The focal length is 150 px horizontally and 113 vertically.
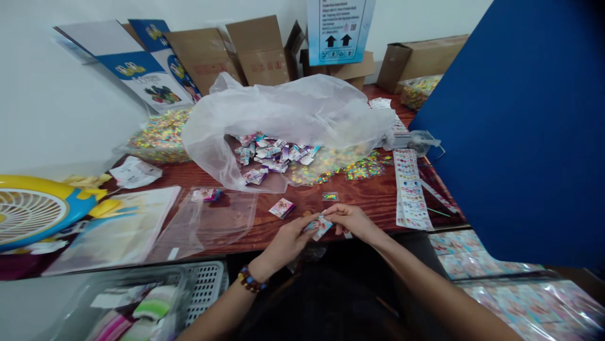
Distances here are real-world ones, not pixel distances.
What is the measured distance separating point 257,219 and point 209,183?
0.267 metres

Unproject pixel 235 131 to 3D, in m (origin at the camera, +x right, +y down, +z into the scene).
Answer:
(-0.213, -0.153, 0.447)

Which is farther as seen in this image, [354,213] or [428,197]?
[428,197]

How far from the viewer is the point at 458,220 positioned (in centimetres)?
37.9

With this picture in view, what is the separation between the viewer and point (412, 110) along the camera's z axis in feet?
2.501

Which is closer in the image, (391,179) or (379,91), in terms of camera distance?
(391,179)

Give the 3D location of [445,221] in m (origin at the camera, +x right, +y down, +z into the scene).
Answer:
(0.358, 0.178, 0.379)

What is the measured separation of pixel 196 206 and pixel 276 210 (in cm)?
21.0

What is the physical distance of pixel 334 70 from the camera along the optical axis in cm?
69.7

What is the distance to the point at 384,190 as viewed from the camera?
0.455 meters

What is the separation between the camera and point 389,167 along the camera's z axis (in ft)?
1.688

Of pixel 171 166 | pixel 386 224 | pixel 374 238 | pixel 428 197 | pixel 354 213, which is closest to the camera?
pixel 374 238

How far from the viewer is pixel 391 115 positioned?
51.9cm

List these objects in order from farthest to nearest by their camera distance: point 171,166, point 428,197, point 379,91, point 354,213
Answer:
point 379,91 → point 171,166 → point 428,197 → point 354,213

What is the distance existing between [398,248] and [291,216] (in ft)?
0.850

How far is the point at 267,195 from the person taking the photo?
47.2 centimetres

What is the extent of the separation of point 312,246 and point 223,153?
0.884m

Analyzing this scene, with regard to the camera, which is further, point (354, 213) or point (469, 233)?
point (469, 233)

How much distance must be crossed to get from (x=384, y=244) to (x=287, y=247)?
0.171 m

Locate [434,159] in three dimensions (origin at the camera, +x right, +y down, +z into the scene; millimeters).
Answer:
(418, -44, 483)

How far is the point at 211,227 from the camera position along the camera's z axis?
411 mm

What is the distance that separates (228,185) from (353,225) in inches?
14.48

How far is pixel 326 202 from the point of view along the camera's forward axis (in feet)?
1.433
